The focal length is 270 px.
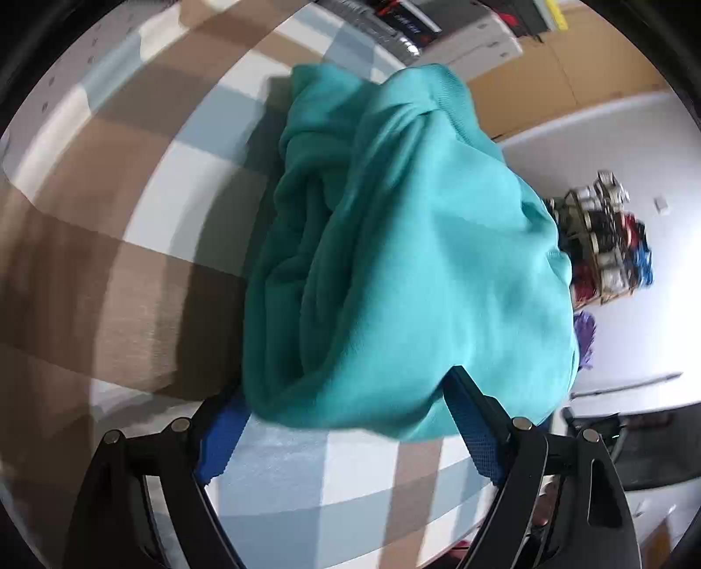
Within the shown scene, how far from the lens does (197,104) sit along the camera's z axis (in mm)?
138

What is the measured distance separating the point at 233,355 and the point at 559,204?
1687mm

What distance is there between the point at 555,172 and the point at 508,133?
51.4 centimetres

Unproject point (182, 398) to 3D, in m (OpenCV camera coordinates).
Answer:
(-0.091, 0.054, 0.119)

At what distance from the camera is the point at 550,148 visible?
51.43 inches

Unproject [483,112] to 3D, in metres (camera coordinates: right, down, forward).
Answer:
(0.966, -1.359, 1.415)

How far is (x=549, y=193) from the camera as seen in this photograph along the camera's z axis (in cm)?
132.0

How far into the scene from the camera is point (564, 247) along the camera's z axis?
1083mm

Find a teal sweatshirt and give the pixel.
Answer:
(394, 263)

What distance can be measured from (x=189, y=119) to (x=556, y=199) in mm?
1692

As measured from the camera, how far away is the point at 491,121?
1466mm

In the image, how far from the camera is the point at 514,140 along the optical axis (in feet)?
5.099

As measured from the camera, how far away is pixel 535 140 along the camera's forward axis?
141.3cm

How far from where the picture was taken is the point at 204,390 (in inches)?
5.07
